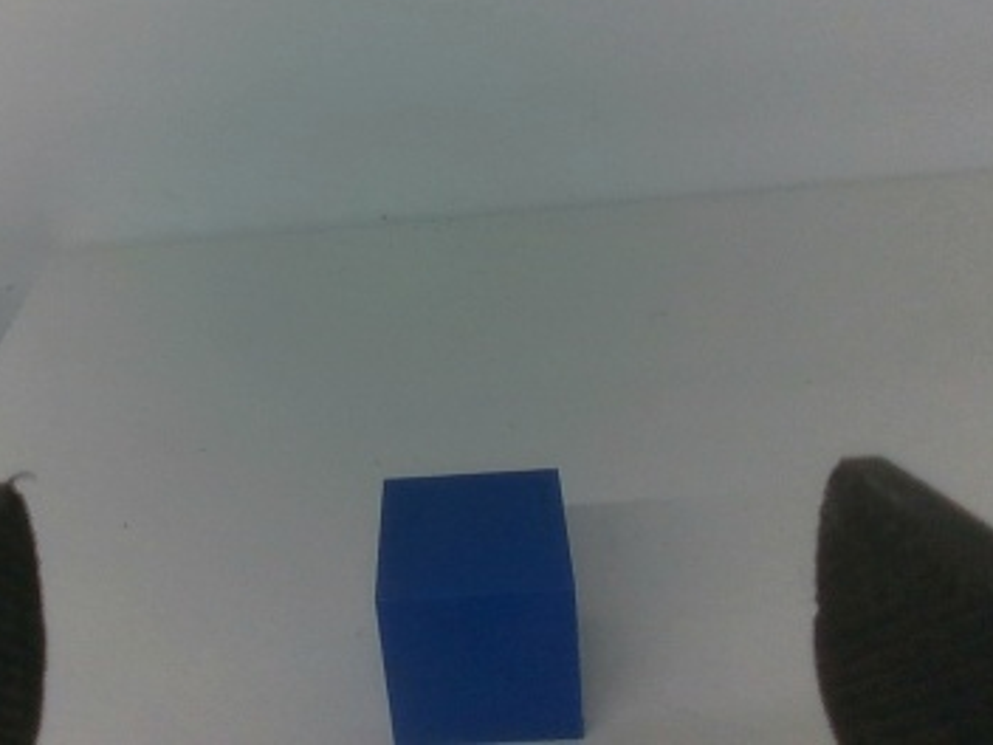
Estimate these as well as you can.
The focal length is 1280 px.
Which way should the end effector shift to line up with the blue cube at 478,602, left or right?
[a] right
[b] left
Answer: [a]
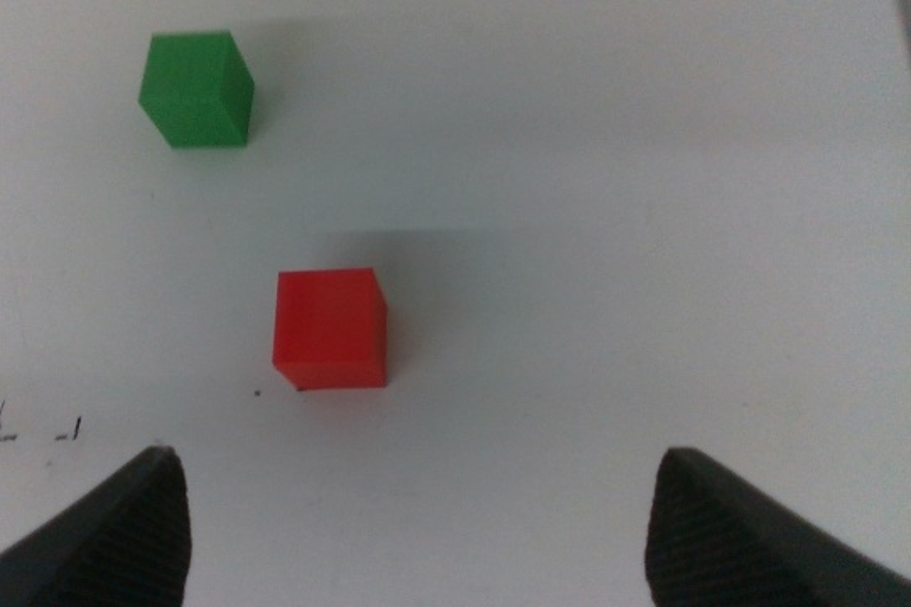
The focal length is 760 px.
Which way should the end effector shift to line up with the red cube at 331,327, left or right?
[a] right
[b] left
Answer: [b]
